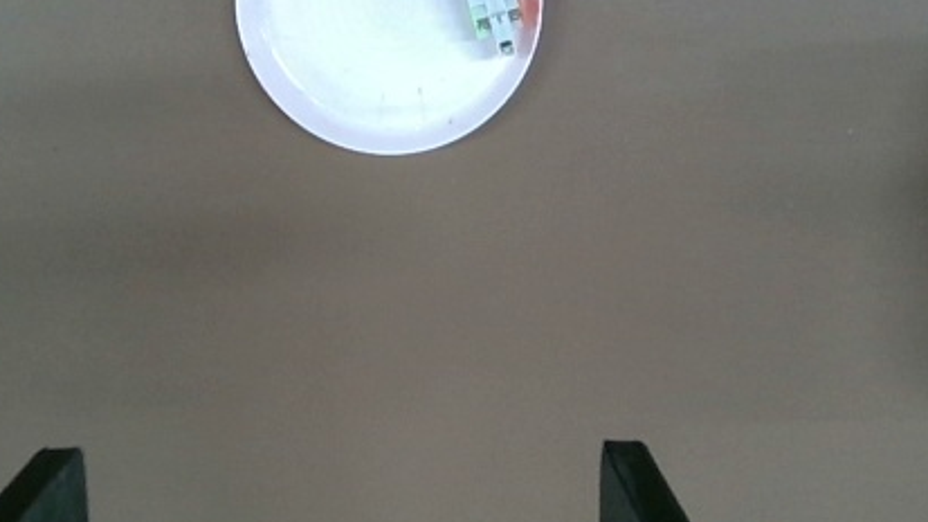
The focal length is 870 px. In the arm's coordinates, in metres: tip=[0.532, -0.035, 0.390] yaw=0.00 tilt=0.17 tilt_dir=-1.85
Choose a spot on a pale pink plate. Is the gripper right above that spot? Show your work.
Pale pink plate: at (353, 12)
Where the gripper would land: (416, 78)
Offset right in the picture ≈ -0.038 m
Offset up in the picture ≈ 0.042 m
Picture right, in the arm's axes = (cos(yaw), sin(yaw)) = (cos(0.00), sin(0.00)) = (1.000, 0.000)
Picture up, in the arm's axes = (-sin(yaw), cos(yaw)) = (0.000, 1.000)
Move = offset right * picture right + offset up * picture up = -0.038 * (1.000, 0.000) + 0.042 * (0.000, 1.000) = (-0.038, 0.042) m
Target = tip + move = (0.532, -0.035) + (-0.038, 0.042) = (0.494, 0.007) m
Distance to move = sqrt((-0.038)^2 + 0.042^2) = 0.057 m
Lined up (within 0.02 m)? 0.057 >= 0.02, so no
